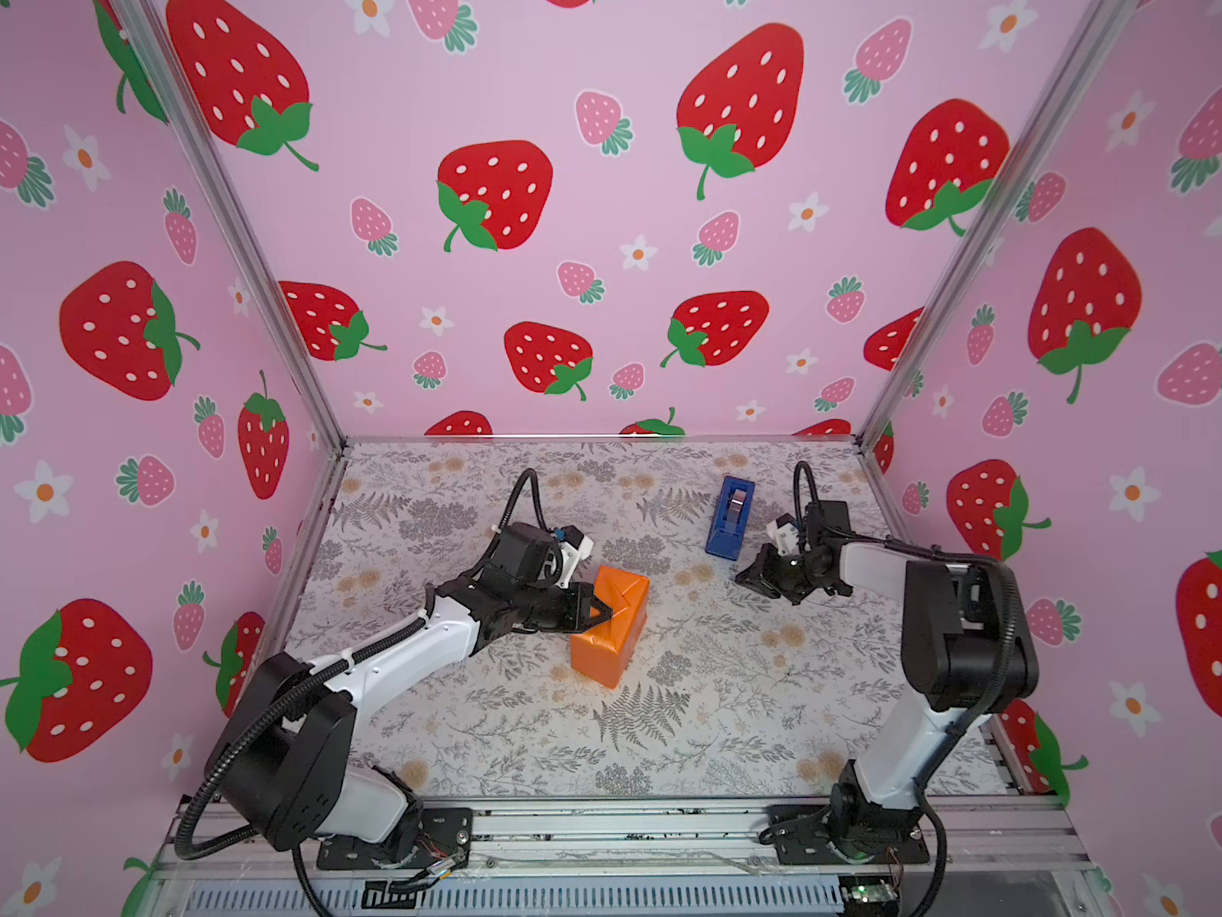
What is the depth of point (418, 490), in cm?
115.5
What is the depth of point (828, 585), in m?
0.83
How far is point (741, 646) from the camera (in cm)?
93.5
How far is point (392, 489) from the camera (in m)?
1.16
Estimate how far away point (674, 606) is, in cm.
98.5
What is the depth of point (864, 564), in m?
0.70
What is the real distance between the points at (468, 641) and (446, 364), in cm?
69.8
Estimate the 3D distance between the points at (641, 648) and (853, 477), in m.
0.61
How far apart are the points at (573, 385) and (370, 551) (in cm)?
52.5
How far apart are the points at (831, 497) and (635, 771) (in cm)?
68.0
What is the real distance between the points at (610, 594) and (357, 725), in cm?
46.0
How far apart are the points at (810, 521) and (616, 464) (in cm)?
45.2
